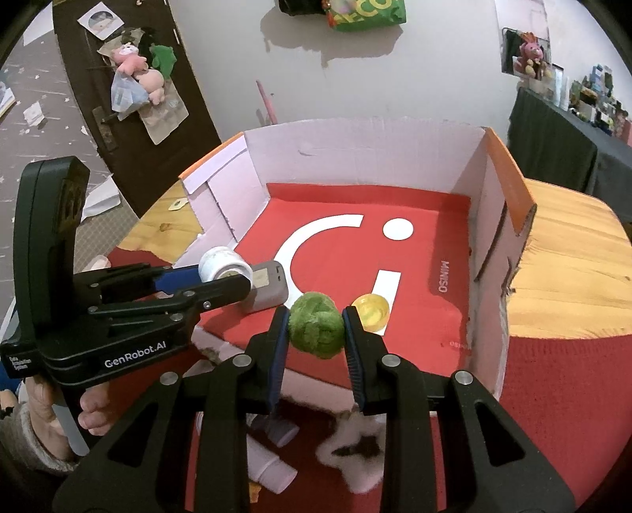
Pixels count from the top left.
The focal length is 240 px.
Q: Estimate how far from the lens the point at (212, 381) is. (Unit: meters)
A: About 0.063 m from the camera.
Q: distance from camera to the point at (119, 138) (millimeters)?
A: Maybe 846 mm.
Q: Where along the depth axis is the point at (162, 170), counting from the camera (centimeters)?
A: Maybe 115.9 cm.
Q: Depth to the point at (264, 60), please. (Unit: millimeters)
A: Close to 1010 mm.
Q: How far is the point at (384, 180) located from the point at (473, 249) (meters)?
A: I get 0.119 m.
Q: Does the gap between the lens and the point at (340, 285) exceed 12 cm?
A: Yes
